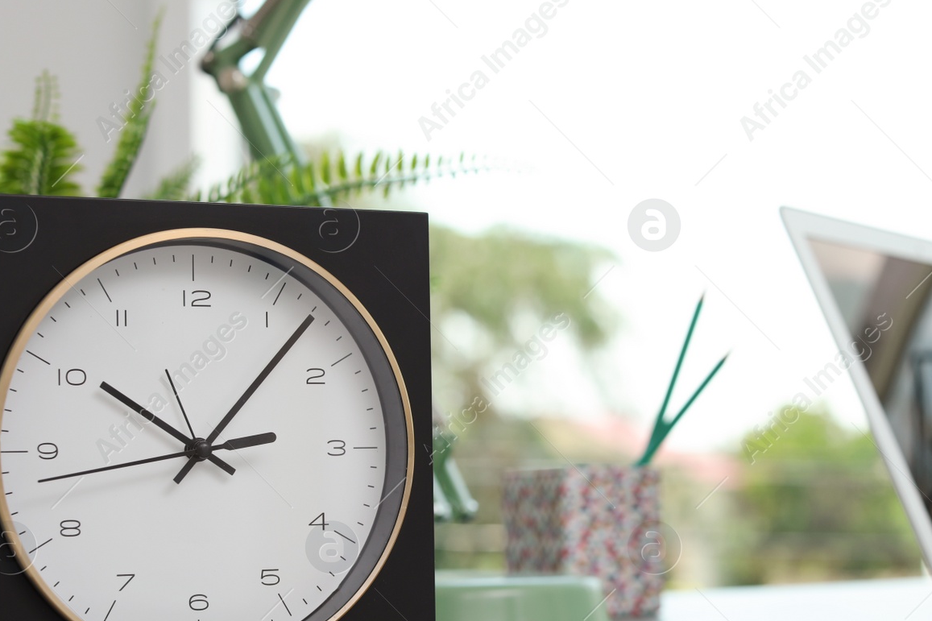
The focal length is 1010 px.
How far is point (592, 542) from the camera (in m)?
1.009
